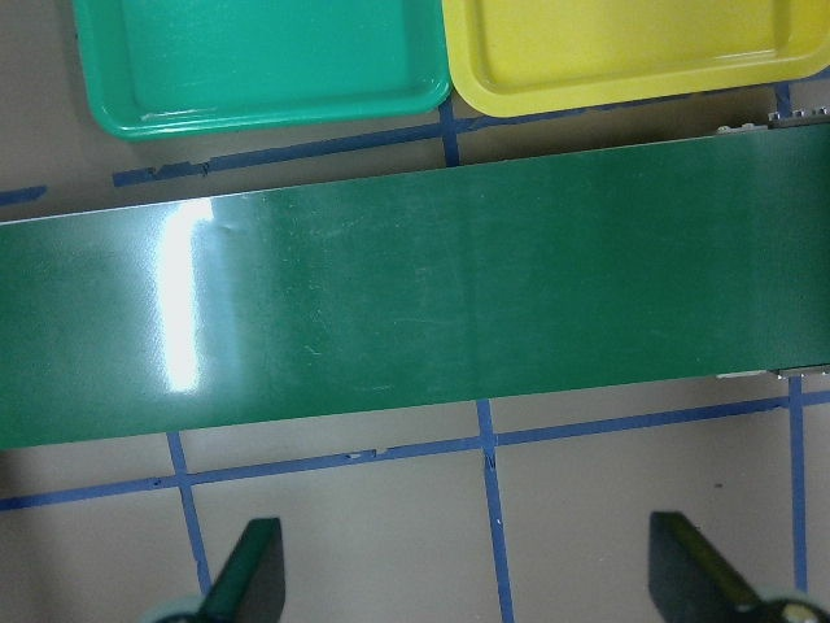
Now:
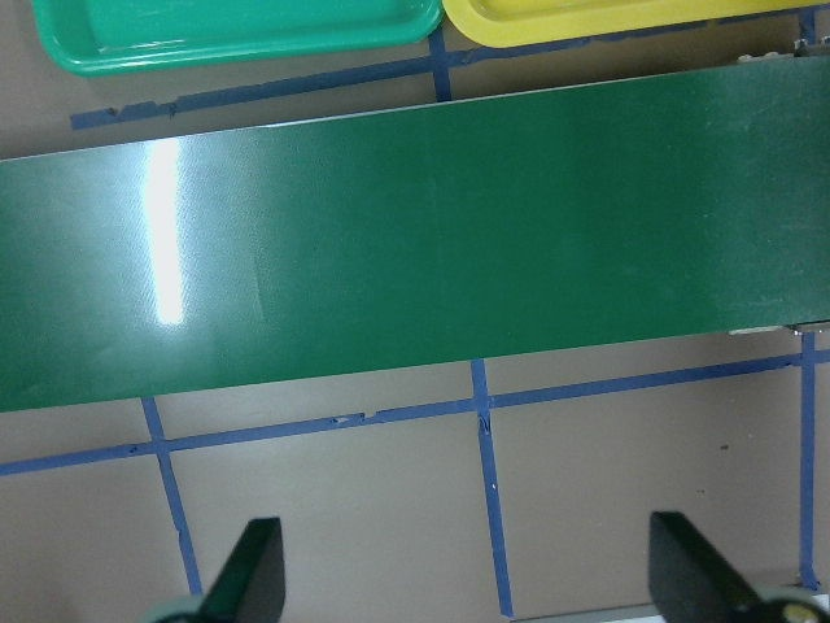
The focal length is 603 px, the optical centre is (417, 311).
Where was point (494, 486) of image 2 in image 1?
[499, 518]
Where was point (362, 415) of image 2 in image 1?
[374, 452]
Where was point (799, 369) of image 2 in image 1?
[787, 411]
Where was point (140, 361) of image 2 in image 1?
[172, 399]
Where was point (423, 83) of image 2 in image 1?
[433, 147]
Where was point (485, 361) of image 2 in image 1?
[491, 402]
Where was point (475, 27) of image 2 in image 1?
[480, 99]
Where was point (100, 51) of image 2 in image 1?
[143, 118]
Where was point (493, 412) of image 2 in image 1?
[498, 449]
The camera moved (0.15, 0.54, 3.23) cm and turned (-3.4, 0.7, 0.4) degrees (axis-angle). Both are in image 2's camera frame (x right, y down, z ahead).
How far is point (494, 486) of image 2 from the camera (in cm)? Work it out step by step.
In image 1: (499, 518)
Lens distortion: small
Without the rotation = (499, 518) rotated by (3.4, -0.7, -0.4) degrees = (491, 478)
Shift in y = 478 - 486 = -8 px, too small to triangulate
Depth ≈ 46.1 cm
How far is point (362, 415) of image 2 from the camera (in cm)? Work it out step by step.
In image 1: (374, 452)
Lens distortion: small
Without the rotation = (374, 452) rotated by (3.4, -0.7, -0.4) degrees = (368, 415)
Shift in x = 368 - 362 = 6 px, too small to triangulate
Depth ≈ 45.0 cm
